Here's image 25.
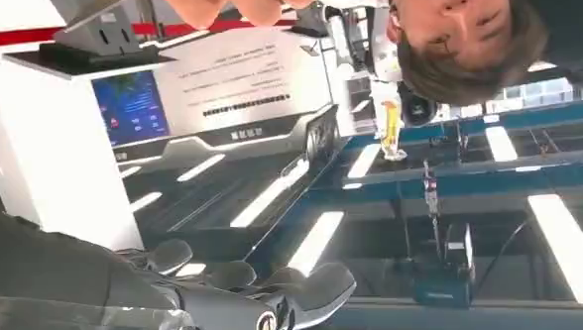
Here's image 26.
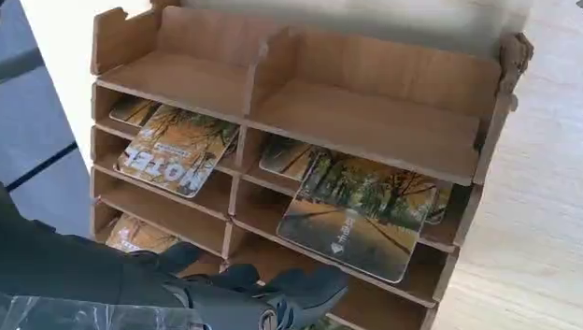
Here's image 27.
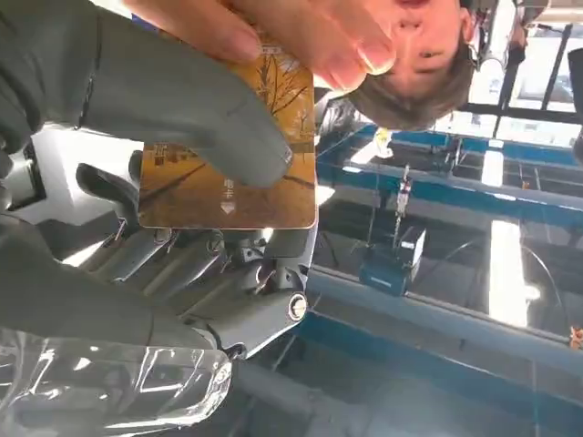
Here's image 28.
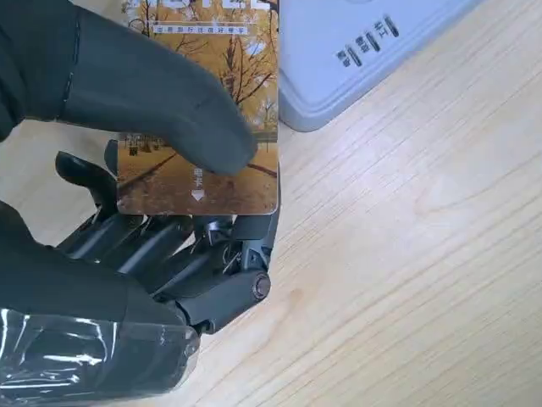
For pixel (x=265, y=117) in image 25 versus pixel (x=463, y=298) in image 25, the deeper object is pixel (x=265, y=117) in image 25.
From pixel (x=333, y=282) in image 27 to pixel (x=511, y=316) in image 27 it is 0.95 meters.
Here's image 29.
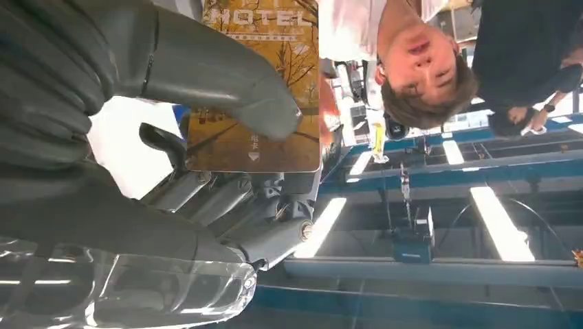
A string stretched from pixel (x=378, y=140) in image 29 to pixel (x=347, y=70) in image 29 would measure 0.48 meters.
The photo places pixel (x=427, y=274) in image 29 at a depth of 2.09 meters.
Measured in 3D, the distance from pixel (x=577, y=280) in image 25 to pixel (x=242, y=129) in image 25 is 3.01 meters.
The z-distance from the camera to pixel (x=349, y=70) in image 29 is 1.86 meters.
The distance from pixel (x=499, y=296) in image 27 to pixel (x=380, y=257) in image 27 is 0.79 meters.
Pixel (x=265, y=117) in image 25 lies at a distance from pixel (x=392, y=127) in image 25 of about 2.72 meters.
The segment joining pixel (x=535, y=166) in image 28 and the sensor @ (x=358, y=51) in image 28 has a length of 0.11 meters.
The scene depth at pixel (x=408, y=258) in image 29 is 1.89 meters.
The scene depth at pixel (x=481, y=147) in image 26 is 0.17 meters.
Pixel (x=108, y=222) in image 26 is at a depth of 0.25 meters.
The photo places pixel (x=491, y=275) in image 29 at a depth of 1.93 meters.
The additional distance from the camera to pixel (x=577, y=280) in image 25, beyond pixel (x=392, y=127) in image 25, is 0.36 meters.
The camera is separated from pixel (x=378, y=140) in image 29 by 1.79 meters.
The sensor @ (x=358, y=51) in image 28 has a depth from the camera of 0.12 meters.
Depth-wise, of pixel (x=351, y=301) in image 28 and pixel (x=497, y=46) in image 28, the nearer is pixel (x=497, y=46) in image 28.
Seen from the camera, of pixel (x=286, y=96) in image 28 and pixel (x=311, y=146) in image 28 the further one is pixel (x=311, y=146) in image 28.
